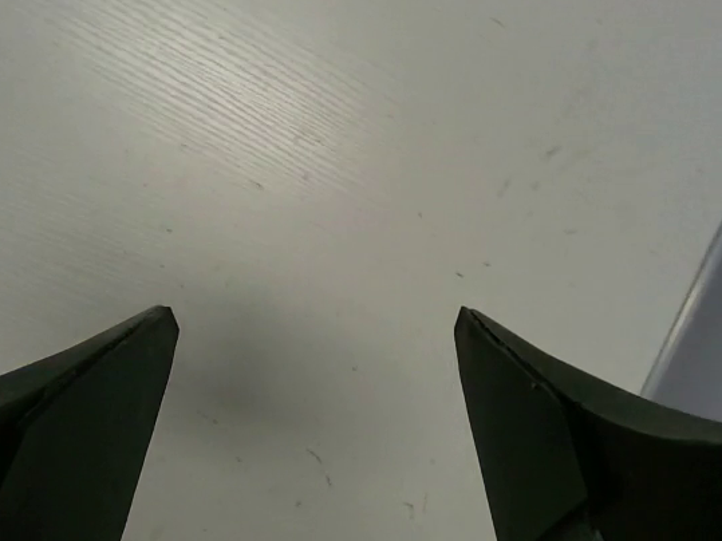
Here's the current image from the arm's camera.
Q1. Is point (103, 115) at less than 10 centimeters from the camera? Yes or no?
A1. no

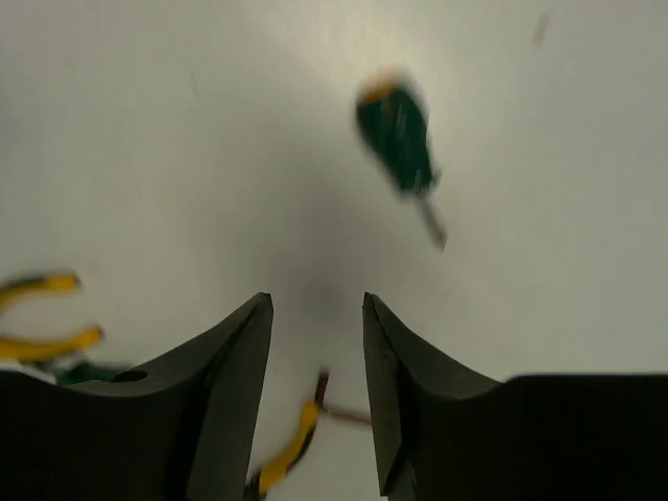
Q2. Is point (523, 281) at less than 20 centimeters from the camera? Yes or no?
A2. no

